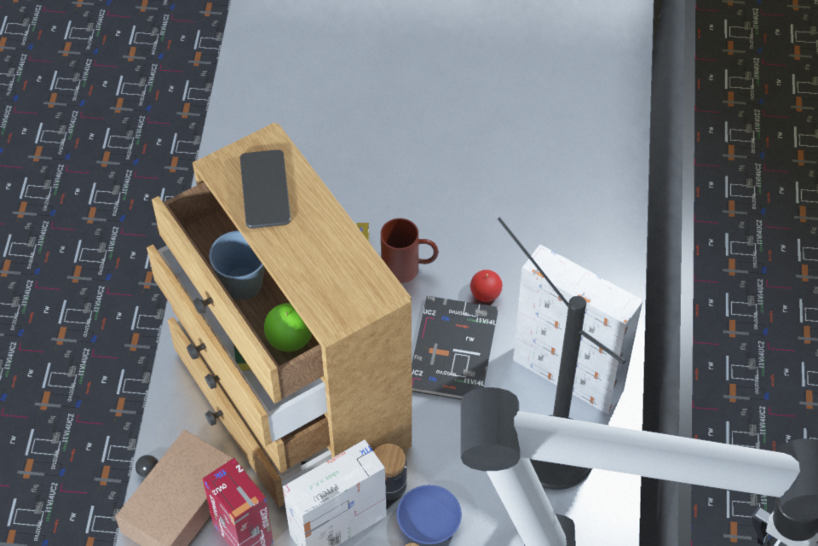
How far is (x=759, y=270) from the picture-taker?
4.196 m

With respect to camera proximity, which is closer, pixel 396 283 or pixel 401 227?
pixel 396 283

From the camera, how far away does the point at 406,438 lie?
2.929m

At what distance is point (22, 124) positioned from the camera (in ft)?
14.624

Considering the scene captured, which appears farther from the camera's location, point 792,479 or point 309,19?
point 309,19

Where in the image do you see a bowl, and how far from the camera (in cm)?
[429, 514], 288.7 cm

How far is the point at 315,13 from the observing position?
3526 millimetres

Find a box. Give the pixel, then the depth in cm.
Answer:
(336,498), 271.8 cm

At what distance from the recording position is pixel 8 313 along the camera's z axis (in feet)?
13.560

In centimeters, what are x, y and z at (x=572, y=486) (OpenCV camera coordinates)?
(28.3, 37.0, 291.5)

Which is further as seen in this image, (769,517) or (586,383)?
(586,383)

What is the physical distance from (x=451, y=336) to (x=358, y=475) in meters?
0.435

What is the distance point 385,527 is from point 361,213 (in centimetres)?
66.1

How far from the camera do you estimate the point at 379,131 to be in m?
3.352

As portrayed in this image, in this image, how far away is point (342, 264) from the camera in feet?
8.548

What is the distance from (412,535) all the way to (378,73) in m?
1.031

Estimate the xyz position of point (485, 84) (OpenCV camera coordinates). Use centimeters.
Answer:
(15.5, -38.2, 341.8)

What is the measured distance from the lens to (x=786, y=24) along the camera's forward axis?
4643 millimetres

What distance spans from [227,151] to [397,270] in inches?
20.17
